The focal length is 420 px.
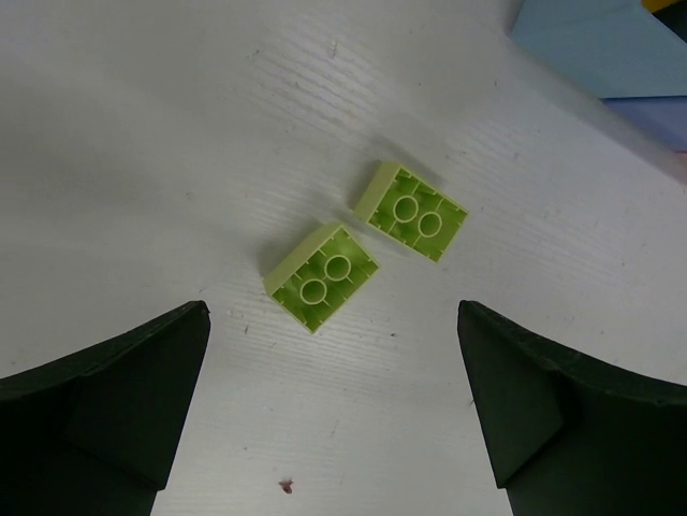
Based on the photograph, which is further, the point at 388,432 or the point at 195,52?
the point at 388,432

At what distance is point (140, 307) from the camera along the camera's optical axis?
198 mm

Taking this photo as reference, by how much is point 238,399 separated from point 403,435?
11.4cm

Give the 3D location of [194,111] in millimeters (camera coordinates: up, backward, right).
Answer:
(65, -178, -65)

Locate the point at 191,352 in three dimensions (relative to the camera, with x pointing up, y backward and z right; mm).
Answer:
(-29, -137, -51)

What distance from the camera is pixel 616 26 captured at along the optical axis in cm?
16.1

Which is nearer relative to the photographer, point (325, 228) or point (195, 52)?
point (195, 52)

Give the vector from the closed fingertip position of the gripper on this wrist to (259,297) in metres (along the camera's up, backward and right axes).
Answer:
(-0.001, -0.065, -0.039)

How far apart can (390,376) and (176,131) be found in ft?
0.585

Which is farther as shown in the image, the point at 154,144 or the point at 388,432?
the point at 388,432

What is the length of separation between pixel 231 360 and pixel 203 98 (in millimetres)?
129

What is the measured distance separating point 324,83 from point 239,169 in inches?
2.17

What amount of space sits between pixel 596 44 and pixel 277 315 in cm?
19.3

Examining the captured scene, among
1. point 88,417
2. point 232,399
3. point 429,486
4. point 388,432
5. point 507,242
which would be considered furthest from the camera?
point 429,486

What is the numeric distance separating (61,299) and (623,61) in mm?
271

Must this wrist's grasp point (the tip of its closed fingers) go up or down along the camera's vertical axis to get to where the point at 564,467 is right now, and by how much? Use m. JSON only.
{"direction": "down", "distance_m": 0.022}

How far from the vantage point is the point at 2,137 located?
16.1 centimetres

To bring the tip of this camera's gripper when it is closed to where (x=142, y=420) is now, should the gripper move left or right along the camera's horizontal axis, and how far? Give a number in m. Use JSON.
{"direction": "left", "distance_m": 0.046}

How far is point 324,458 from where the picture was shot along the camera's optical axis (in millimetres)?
263

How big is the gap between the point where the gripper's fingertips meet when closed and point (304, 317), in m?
0.057

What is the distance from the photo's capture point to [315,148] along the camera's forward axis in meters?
0.199

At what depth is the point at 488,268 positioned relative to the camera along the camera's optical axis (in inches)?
9.99

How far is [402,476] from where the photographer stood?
0.289 m

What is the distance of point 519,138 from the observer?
0.758ft

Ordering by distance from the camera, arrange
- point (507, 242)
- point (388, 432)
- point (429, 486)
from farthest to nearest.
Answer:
point (429, 486)
point (388, 432)
point (507, 242)

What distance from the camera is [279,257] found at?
21.1 centimetres

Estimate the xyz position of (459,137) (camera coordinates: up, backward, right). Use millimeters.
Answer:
(67, -220, 60)
